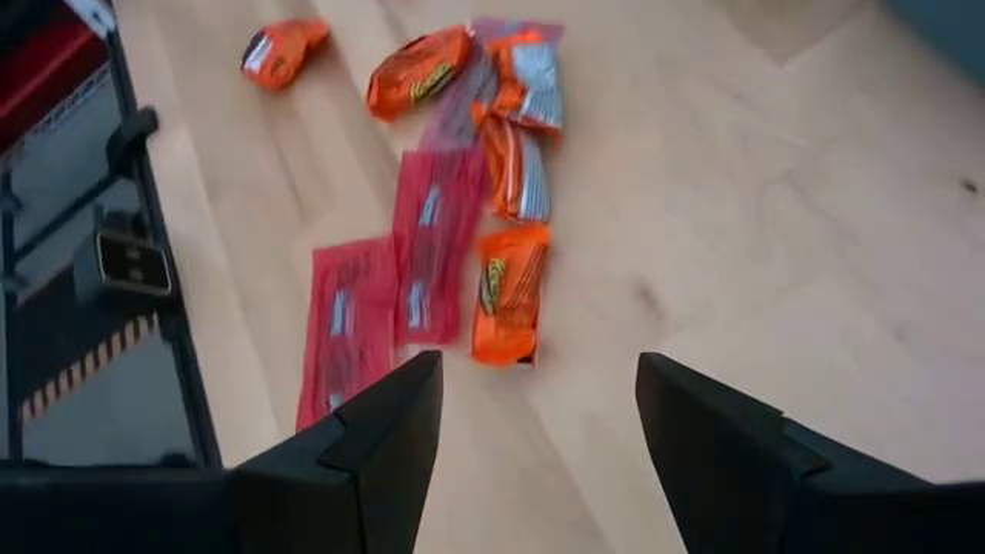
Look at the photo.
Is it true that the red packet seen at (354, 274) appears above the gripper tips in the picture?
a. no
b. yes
b.
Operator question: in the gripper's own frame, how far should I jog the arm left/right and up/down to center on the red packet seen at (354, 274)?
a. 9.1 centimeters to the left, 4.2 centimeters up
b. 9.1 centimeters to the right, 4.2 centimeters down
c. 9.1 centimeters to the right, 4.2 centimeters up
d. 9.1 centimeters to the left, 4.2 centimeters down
d.
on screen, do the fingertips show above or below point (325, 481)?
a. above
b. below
a.
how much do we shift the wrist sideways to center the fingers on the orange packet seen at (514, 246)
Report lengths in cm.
0.1 centimeters to the left
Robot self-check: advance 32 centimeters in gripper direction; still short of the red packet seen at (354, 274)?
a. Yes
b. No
b.
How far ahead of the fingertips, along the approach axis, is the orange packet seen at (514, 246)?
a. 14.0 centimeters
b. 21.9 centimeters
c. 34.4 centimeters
a.
